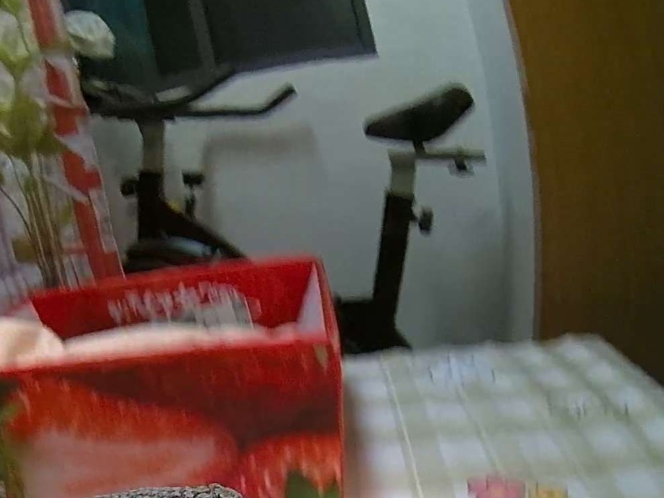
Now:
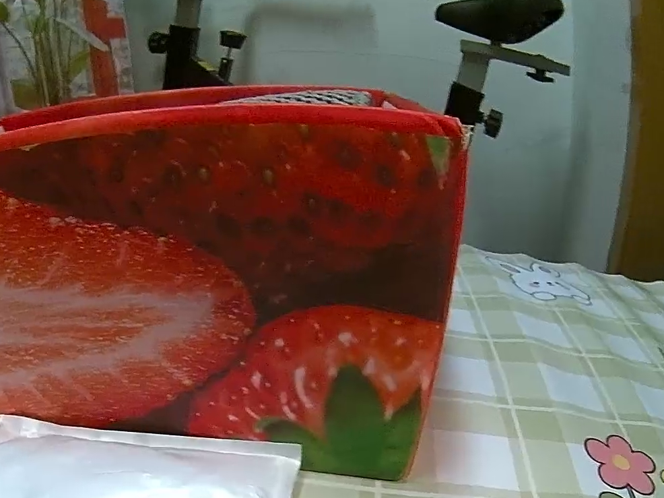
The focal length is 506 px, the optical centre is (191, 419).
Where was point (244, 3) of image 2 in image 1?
[199, 136]
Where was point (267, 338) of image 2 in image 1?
[246, 460]
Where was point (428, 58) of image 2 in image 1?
[362, 172]
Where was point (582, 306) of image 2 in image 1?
[484, 383]
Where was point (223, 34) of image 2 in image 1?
[185, 176]
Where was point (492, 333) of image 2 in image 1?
[406, 421]
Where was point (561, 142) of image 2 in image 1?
[493, 218]
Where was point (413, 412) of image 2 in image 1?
[335, 489]
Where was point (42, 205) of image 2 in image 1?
[114, 397]
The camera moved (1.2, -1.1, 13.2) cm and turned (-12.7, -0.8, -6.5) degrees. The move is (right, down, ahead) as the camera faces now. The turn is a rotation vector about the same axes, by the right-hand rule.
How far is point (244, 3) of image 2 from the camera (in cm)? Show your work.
In image 1: (199, 136)
Lens distortion: too large to triangulate
Estimated depth ≈ 94.0 cm
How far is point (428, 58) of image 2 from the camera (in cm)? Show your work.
In image 1: (362, 172)
Lens distortion: too large to triangulate
Estimated depth ≈ 82.3 cm
